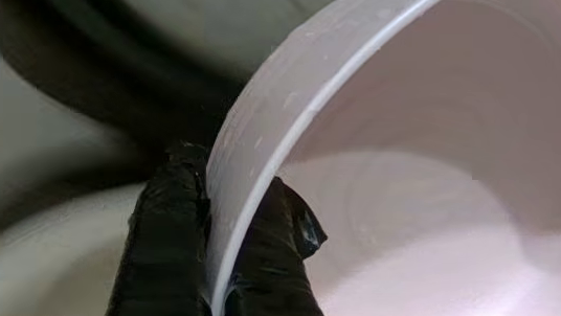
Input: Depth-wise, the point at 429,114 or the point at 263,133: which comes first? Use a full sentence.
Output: In the depth comparison of the point at 429,114 and the point at 263,133, the closer one is the point at 263,133.
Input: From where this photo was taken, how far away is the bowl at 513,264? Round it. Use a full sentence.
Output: From the viewpoint of this photo, the bowl at 513,264 is 7 inches away.
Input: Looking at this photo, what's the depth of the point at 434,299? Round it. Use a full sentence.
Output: The camera's distance to the point at 434,299 comes out to 7 inches.
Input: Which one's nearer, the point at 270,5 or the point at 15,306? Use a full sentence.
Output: Depth-wise, of the point at 270,5 and the point at 15,306, the nearer is the point at 15,306.
